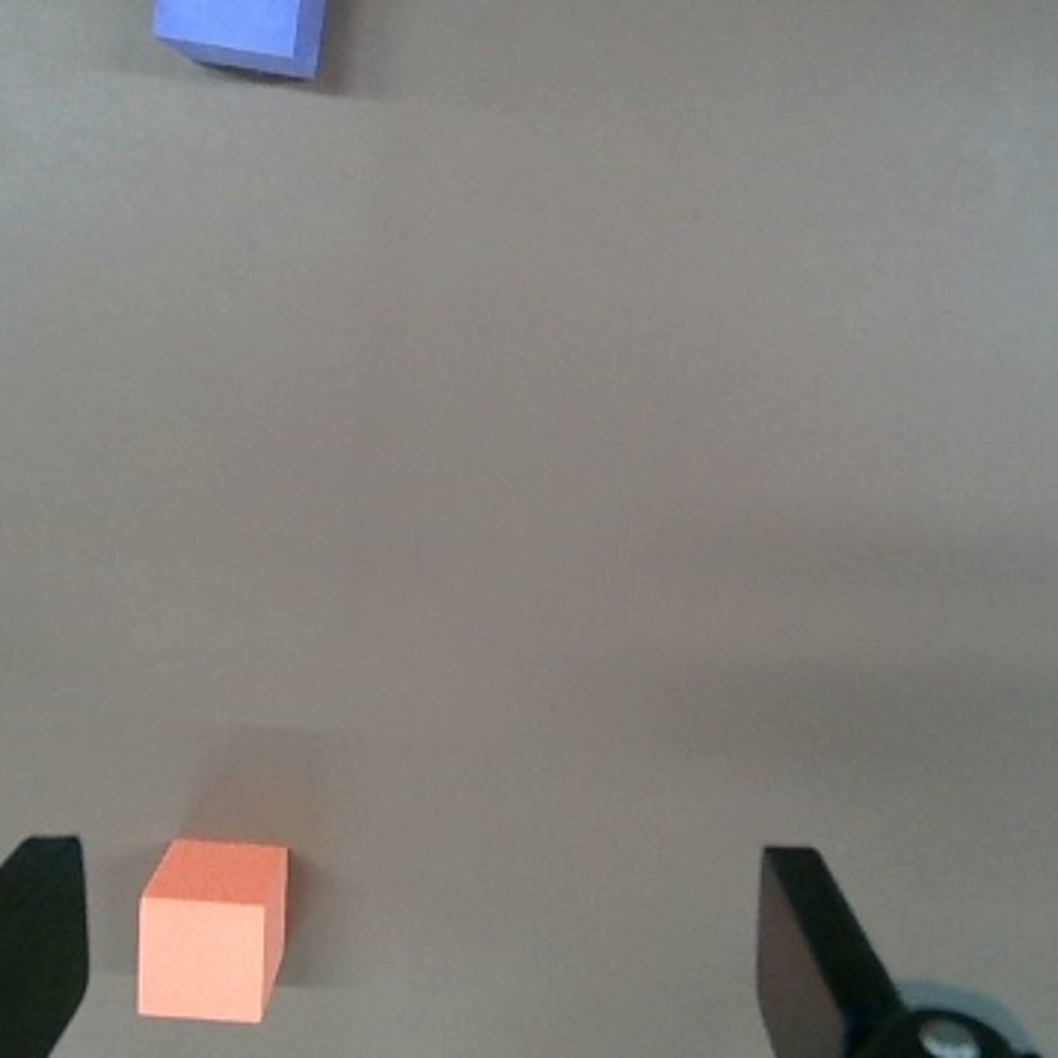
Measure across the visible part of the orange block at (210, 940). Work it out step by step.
True span ~ 8.2 cm
Edge pixels: (206, 1017), (216, 842)
Span in pixels = sqrt((216 - 206)**2 + (1017 - 842)**2) = 175 px
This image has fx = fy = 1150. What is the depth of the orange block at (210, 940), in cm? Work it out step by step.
Distance = focal length * true span / span in pixels = 1150 * 8.2 / 175 = 53.9 cm
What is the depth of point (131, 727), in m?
0.589
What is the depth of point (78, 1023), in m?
0.618
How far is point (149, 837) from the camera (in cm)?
59.9
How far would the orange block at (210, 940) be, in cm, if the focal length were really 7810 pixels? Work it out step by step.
Distance = focal length * true span / span in pixels = 7810 * 8.2 / 175 = 366.0 cm
